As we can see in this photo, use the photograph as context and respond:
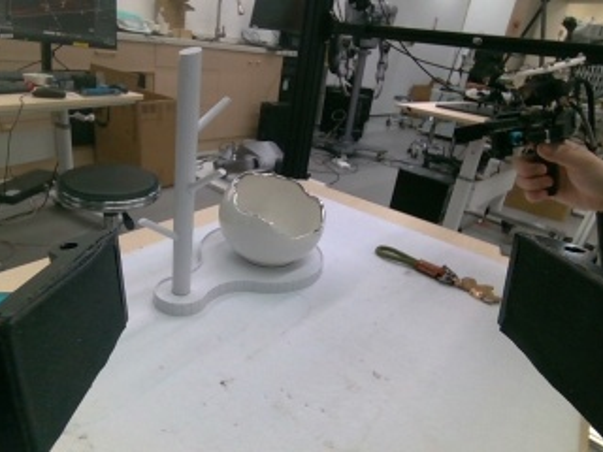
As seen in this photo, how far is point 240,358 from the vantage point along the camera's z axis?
0.389 meters

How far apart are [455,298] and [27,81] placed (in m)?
1.721

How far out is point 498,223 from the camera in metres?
2.793

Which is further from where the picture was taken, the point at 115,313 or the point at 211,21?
the point at 211,21

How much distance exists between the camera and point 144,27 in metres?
2.678

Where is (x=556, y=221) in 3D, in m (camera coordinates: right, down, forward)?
(1.669, -0.031, 2.798)

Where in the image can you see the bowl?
(272, 219)

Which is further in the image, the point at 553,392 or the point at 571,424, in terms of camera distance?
the point at 553,392

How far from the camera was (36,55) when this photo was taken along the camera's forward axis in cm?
210.3

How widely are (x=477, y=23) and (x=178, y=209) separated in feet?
14.618

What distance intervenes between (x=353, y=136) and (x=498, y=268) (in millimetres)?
3737

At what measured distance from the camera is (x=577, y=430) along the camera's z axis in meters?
0.379

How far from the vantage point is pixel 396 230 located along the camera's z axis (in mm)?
739

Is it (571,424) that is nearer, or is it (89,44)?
(571,424)

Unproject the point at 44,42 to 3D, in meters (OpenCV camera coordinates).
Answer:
(-1.077, -0.770, 1.626)

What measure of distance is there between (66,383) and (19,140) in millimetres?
2180

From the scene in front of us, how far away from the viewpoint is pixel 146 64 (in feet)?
8.667

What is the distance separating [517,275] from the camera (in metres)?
0.096
